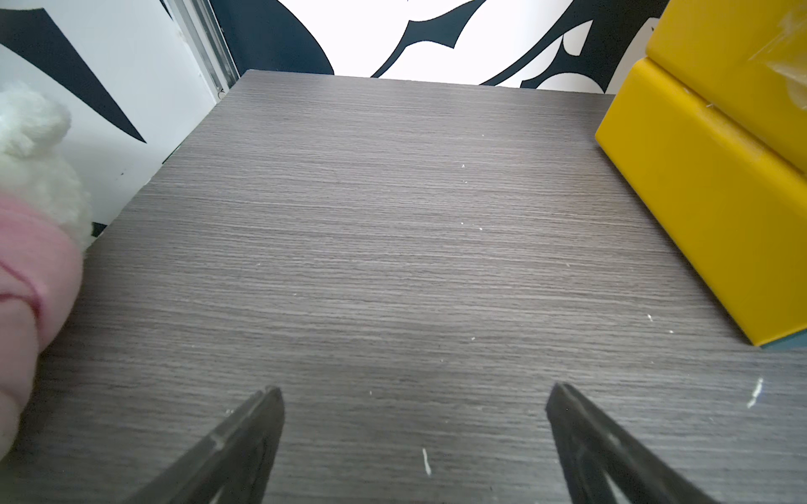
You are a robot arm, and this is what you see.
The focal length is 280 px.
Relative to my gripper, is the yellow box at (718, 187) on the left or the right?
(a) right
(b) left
(a)
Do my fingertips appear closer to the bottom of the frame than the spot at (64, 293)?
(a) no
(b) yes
(b)
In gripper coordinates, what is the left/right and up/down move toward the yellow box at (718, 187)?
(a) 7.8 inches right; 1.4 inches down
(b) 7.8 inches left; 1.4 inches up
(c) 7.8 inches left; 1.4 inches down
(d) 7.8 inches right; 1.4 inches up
(d)
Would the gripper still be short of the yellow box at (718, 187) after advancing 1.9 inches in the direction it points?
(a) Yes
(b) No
(a)
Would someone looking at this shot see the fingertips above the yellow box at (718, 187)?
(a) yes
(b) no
(b)
